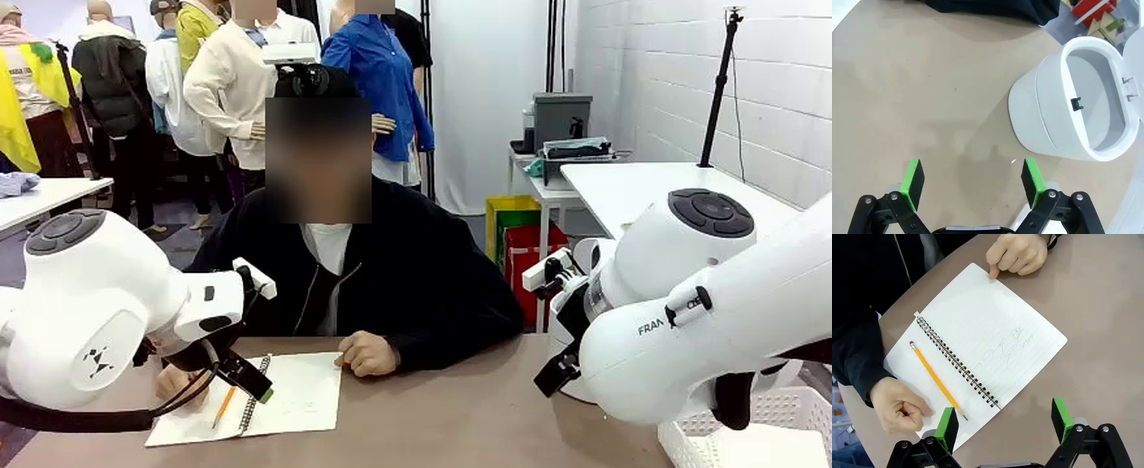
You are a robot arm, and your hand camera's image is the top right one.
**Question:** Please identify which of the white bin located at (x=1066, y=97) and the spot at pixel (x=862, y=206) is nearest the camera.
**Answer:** spot at pixel (x=862, y=206)

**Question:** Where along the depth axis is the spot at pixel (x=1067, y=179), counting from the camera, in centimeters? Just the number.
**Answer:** 28.1

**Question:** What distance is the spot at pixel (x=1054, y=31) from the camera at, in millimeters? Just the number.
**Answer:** 1382

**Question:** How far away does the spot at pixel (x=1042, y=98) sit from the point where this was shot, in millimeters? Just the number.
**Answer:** 173

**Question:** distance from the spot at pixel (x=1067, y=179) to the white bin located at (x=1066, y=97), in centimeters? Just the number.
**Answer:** 20.2

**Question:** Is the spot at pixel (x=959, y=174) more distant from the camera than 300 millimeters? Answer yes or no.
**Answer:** no

